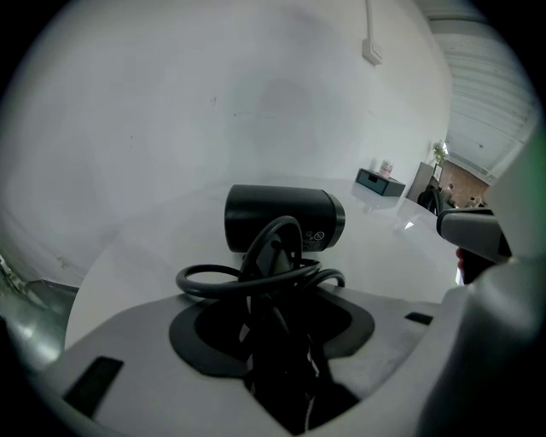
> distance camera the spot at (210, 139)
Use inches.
11.5 inches
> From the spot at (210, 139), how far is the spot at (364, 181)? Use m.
0.623 metres
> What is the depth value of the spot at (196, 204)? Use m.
0.259 metres
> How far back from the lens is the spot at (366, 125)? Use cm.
39.8 centimetres
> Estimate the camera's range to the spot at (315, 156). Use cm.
42.0 centimetres
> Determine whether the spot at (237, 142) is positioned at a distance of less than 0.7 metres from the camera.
yes
